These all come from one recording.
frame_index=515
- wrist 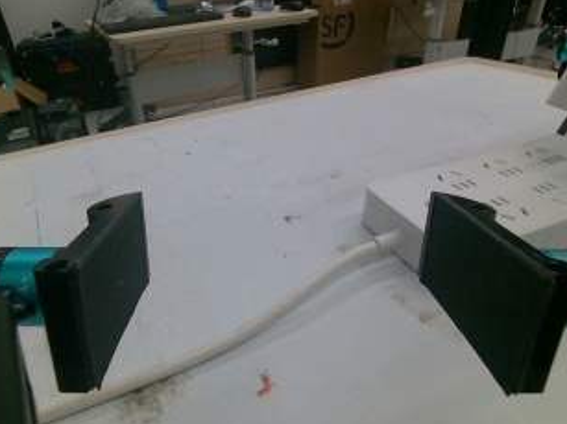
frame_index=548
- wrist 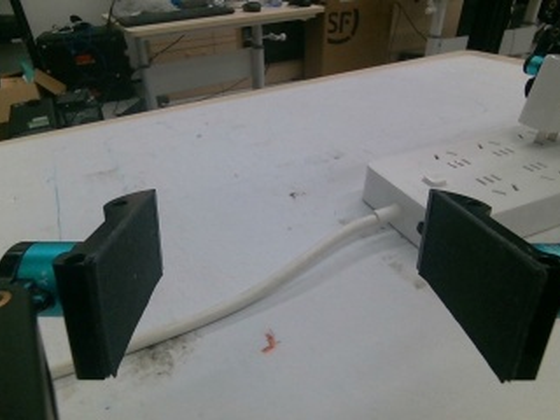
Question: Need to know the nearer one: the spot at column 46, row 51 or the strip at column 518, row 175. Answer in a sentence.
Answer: Of the spot at column 46, row 51 and the strip at column 518, row 175, the one in front from the camera's view is the strip at column 518, row 175.

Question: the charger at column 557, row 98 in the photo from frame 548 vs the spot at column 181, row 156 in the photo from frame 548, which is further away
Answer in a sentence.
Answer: Comparing how far the charger at column 557, row 98 in the photo from frame 548 and the spot at column 181, row 156 in the photo from frame 548 are from the camera, the farther is the spot at column 181, row 156 in the photo from frame 548.

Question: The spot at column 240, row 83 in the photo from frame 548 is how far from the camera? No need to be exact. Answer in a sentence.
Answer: Seen from the camera, the spot at column 240, row 83 in the photo from frame 548 lies at a depth of 221 cm.

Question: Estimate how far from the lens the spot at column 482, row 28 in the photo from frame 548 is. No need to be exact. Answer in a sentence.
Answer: The distance from the camera to the spot at column 482, row 28 in the photo from frame 548 is 137 cm.

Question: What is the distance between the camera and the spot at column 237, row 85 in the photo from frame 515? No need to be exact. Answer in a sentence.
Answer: The range from the camera to the spot at column 237, row 85 in the photo from frame 515 is 222 cm.

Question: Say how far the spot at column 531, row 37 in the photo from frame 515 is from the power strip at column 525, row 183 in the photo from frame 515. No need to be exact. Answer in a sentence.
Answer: The spot at column 531, row 37 in the photo from frame 515 and the power strip at column 525, row 183 in the photo from frame 515 sit about 273 cm from each other.

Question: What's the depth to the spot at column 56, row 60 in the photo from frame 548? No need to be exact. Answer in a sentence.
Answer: The distance between the lens and the spot at column 56, row 60 in the photo from frame 548 is 232 cm.

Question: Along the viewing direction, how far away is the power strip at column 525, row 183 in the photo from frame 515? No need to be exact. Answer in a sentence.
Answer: The power strip at column 525, row 183 in the photo from frame 515 sits 28 cm from the camera.

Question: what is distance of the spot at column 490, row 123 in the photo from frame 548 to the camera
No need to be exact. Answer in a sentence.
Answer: In camera coordinates, the spot at column 490, row 123 in the photo from frame 548 has a depth of 41 cm.

